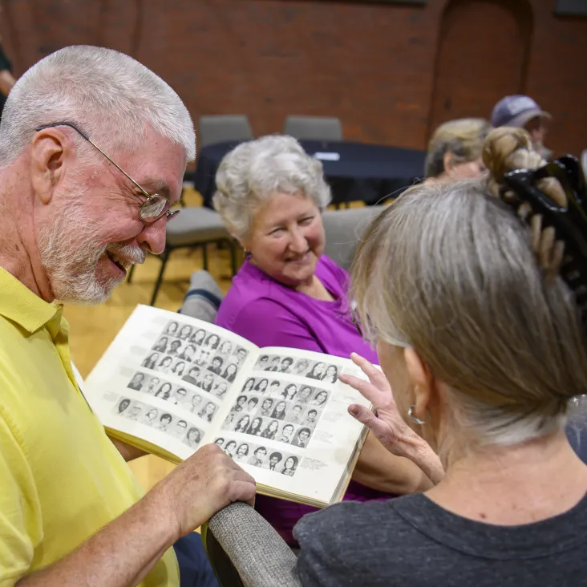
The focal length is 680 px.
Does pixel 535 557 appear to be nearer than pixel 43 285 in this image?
Yes

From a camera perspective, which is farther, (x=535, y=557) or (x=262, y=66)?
(x=262, y=66)

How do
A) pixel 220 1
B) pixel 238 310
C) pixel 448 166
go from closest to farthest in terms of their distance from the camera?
pixel 238 310 → pixel 448 166 → pixel 220 1

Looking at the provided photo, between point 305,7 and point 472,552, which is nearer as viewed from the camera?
point 472,552

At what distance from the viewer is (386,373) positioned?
907 mm

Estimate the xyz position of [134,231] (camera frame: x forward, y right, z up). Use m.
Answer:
(1.13, -0.26, 0.10)

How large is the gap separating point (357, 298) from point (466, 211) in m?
0.22

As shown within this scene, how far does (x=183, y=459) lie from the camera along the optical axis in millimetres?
1251

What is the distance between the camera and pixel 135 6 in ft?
23.7

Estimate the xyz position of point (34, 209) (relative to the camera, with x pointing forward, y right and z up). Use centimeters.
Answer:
(104, -40, 13)

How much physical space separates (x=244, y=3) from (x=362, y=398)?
706cm

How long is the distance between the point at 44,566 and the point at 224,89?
7.31 meters

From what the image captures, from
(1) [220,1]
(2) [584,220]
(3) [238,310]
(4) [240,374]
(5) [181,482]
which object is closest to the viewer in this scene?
(2) [584,220]

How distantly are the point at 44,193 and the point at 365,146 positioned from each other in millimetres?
5432

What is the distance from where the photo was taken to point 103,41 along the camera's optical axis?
7.26 metres

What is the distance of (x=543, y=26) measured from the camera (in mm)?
8222

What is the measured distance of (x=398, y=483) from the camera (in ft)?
4.87

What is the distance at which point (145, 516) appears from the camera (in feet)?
3.22

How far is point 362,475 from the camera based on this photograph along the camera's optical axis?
58.5 inches

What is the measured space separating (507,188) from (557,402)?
0.25 metres

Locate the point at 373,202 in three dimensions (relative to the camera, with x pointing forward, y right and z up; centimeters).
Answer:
(469, 55, 63)

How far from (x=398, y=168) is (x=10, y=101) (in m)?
4.21

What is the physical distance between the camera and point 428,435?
0.87 m
